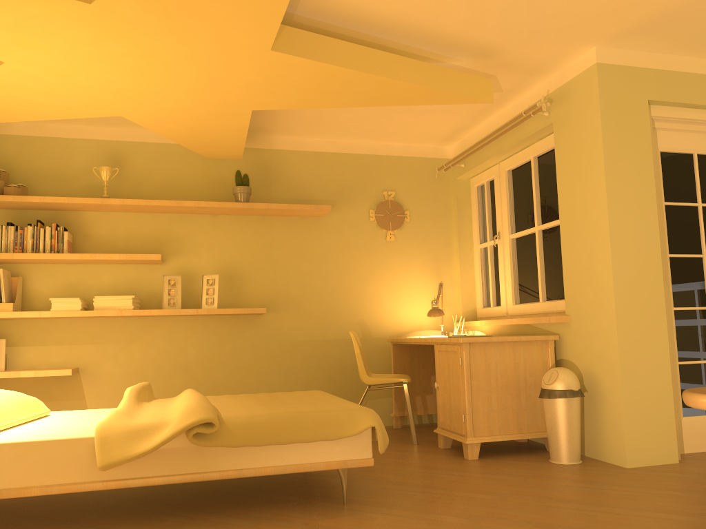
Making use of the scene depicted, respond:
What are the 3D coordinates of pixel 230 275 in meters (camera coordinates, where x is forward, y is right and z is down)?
(4.84, -0.97, 0.09)

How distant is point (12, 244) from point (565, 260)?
3.72 m

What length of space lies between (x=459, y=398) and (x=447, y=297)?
168 cm

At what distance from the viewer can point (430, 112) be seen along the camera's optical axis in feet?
15.1

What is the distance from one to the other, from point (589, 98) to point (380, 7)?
141cm

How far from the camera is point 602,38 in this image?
3.49 metres

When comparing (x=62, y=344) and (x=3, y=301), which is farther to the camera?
(x=62, y=344)

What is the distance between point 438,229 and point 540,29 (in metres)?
2.25

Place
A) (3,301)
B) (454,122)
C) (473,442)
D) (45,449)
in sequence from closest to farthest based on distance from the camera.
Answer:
(45,449)
(473,442)
(3,301)
(454,122)

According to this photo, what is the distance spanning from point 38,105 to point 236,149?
137 centimetres

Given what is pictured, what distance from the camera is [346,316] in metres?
5.05

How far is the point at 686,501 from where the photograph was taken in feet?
8.74

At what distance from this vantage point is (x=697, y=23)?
3341 mm

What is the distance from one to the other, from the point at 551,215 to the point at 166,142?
2.98 metres

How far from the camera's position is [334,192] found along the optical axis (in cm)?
515

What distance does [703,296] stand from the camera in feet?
12.6

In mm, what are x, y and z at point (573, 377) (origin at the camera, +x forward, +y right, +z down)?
(3501, 1265, 649)

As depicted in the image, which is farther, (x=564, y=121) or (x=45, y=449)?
(x=564, y=121)

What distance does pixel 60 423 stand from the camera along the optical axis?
112 inches

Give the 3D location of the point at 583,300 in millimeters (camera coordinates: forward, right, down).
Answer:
(3673, 1386, 217)

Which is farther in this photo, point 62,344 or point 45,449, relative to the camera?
point 62,344

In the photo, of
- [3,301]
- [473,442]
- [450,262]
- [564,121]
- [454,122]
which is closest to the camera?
[473,442]

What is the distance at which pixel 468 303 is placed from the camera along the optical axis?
17.4 feet
